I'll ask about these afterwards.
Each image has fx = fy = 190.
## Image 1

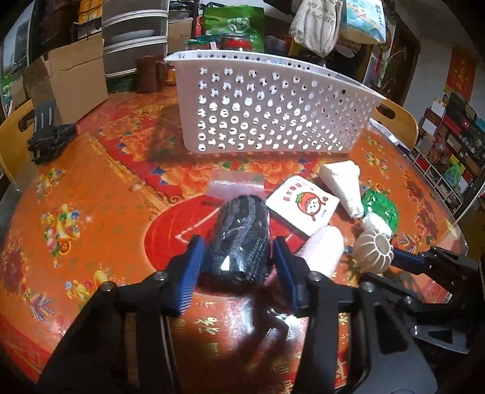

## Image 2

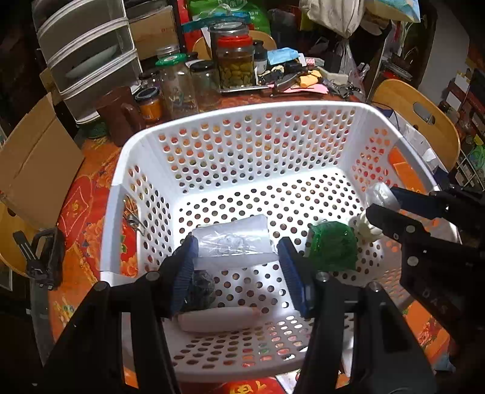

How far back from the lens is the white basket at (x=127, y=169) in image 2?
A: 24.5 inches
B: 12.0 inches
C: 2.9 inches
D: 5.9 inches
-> D
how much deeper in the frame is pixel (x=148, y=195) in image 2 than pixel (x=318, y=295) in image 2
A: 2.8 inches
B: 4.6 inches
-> B
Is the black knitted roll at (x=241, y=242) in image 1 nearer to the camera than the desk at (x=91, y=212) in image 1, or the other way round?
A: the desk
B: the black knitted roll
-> B
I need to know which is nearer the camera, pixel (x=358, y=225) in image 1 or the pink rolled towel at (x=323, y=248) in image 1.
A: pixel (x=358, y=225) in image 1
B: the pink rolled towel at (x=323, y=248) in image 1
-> B
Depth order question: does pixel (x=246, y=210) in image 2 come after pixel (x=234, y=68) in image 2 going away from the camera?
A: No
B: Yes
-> A
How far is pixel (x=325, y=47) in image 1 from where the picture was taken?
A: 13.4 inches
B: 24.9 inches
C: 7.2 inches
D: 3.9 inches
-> B
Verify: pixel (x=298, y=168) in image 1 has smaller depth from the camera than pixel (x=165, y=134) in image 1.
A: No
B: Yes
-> B
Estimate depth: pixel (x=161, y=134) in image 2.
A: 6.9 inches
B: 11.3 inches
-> A
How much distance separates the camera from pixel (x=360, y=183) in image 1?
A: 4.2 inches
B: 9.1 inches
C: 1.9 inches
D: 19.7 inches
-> B
